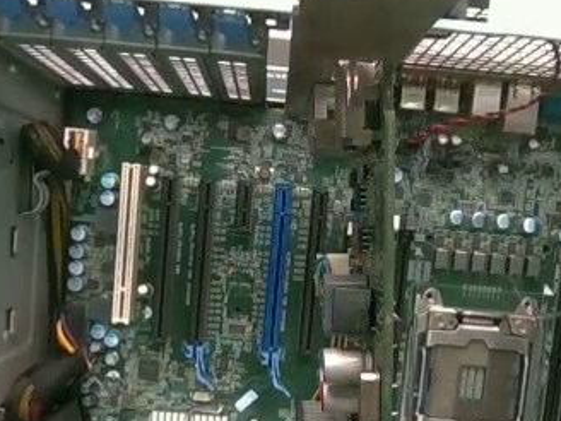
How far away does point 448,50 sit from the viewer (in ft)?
1.017

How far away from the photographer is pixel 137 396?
1.212 ft

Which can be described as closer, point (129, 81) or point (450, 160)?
point (129, 81)

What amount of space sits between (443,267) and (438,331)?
1.40 inches

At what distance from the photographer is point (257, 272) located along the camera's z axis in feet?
1.225

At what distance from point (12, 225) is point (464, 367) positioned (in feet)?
0.816

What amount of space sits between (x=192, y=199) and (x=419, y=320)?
14.3 centimetres

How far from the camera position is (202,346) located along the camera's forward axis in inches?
14.56

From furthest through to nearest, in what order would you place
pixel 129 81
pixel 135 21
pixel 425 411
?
pixel 425 411
pixel 129 81
pixel 135 21

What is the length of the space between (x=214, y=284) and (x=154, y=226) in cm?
4.6

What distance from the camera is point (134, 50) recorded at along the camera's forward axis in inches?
10.83

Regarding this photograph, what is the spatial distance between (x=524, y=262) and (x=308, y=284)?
0.121m

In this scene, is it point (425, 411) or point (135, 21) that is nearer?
point (135, 21)

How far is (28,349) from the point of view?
0.340 m

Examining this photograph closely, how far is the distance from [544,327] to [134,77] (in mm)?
258

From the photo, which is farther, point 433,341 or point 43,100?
point 433,341

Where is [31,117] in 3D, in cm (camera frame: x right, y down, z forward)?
(-11.8, -4.4, 32.8)

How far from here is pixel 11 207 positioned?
12.29 inches

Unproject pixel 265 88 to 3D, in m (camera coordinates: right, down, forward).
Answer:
(-0.007, -0.058, 0.334)

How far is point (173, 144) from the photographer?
37.5 cm

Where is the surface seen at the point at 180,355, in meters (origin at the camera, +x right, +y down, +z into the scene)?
(-0.056, 0.081, 0.371)

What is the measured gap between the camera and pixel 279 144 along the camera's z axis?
37.6 centimetres

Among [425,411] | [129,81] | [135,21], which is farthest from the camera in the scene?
[425,411]
